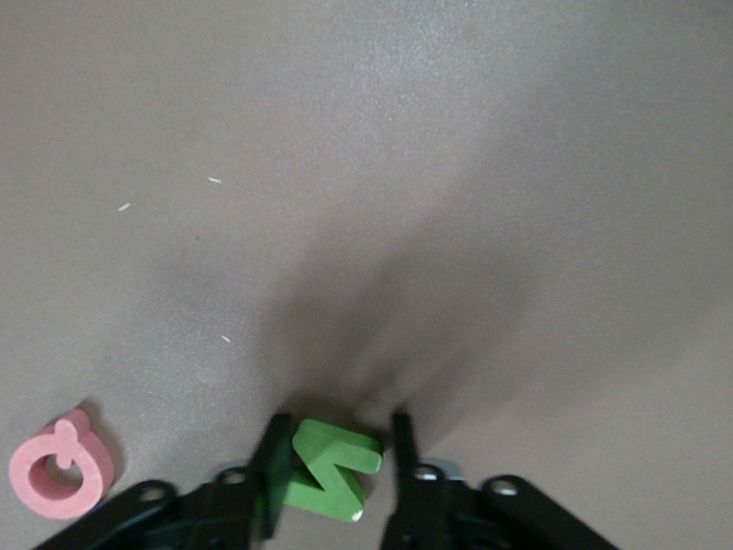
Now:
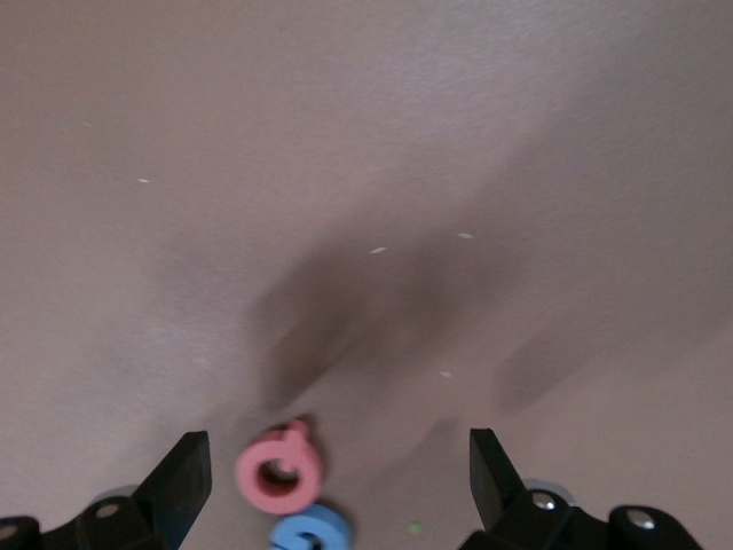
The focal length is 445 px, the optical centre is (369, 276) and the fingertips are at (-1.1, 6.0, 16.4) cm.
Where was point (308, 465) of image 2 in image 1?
[86, 459]
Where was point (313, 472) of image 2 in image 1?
[95, 467]
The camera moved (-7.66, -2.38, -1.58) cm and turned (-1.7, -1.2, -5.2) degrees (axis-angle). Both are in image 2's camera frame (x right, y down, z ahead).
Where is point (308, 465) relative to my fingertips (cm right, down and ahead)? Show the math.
Match in image 1: (86, 459)
Lens distortion: small
Without the rotation = (86, 459) rotated by (1.7, 1.2, 5.2) degrees = (87, 416)
Shift in x = 87 - 308 = -221 px
Pixels from centre = 87 - 369 = -282 px
Depth = (focal length · move right - pixels from centre · move ahead) / shift = (445 · (-7.66) - (-282) · (-1.58)) / (-221) = (-3408.7 - 445.56) / (-221) = -3854.26 / (-221) = 17.4 cm
Right of the camera = (x - centre x) · depth / focal length = (308 - 369) · 17.4 / 445 = -2.4 cm
Down from the camera = (y - centre y) · depth / focal length = (465 - 276) · 17.4 / 445 = 7.4 cm
Offset = (right, down, depth) - fingertips = (-2.4, 7.4, 17.4) - (-1.1, 6.0, 16.4) = (-1.3, 1.4, 1.0) cm
Between the fingers? maybe
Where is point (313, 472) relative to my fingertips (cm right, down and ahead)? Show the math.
Match in image 1: (95, 467)
Lens distortion: small
Without the rotation = (95, 467) rotated by (1.7, 1.2, 5.2) degrees = (96, 425)
Shift in x = 96 - 313 = -217 px
Pixels from centre = 96 - 369 = -273 px
Depth = (focal length · move right - pixels from centre · move ahead) / shift = (445 · (-7.66) - (-273) · (-1.58)) / (-217) = (-3408.7 - 431.34) / (-217) = -3840.04 / (-217) = 17.7 cm
Right of the camera = (x - centre x) · depth / focal length = (313 - 369) · 17.7 / 445 = -2.2 cm
Down from the camera = (y - centre y) · depth / focal length = (472 - 276) · 17.7 / 445 = 7.8 cm
Offset = (right, down, depth) - fingertips = (-2.2, 7.8, 17.7) - (-1.1, 6.0, 16.4) = (-1.1, 1.8, 1.3) cm
Between the fingers? no
